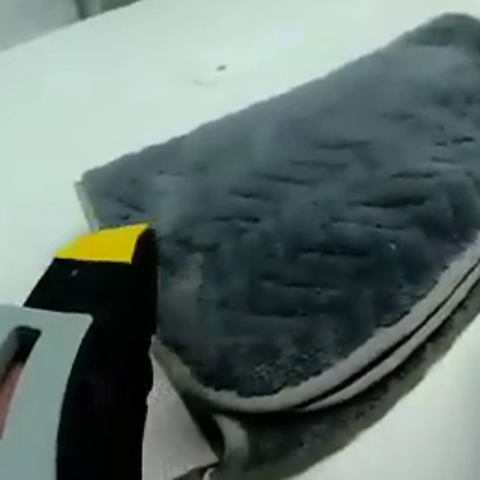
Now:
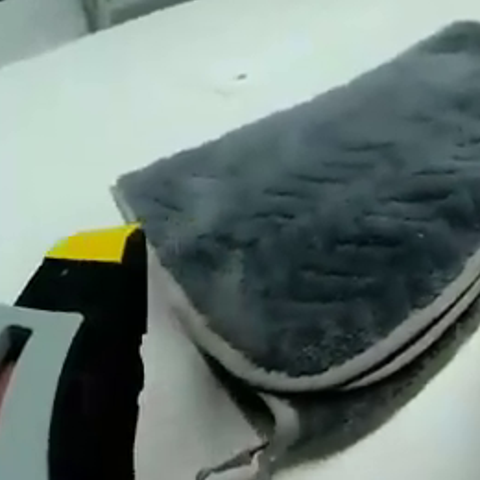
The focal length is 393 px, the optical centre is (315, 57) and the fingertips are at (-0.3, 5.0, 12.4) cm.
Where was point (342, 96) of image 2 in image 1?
[320, 89]
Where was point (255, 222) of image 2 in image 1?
[217, 225]
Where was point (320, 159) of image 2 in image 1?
[290, 157]
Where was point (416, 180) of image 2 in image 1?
[391, 183]
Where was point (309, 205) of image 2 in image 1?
[273, 208]
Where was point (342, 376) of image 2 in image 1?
[299, 397]
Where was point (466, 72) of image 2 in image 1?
[452, 66]
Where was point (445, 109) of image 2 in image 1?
[427, 105]
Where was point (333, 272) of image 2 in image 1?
[294, 283]
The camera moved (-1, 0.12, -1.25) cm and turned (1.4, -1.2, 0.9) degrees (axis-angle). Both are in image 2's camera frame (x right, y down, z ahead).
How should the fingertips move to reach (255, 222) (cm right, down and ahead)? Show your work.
Same point in image 1: (217, 225)
Lens distortion: too large to triangulate
Depth ≈ 16.3 cm
Right of the camera ≈ -2.7 cm
Down from the camera ≈ 7.4 cm
Offset = (right, down, depth) - fingertips = (-2.7, 7.4, 16.3) - (-0.3, 5.0, 12.4) = (-2.4, 2.4, 3.9) cm
Would the fingertips close on that exact spot? no
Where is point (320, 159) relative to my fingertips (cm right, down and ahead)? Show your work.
Same point in image 1: (290, 157)
Lens distortion: small
With the camera's turn undone = (290, 157) rotated by (-1.4, 1.2, -0.9) degrees = (300, 167)
Disparity in x = 300 - 320 = -20 px
Pixels from centre = 300 - 315 = -15 px
Depth = (focal length · move right - pixels from centre · move ahead) / disparity = (393 · (-1) - (-15) · (-1.25)) / (-20) = (-393 - 18.75) / (-20) = -411.75 / (-20) = 20.6 cm
Right of the camera ≈ 0.3 cm
Down from the camera ≈ 5.5 cm
Offset = (right, down, depth) - fingertips = (0.3, 5.5, 20.6) - (-0.3, 5.0, 12.4) = (0.6, 0.5, 8.2) cm
Would the fingertips close on that exact spot? no
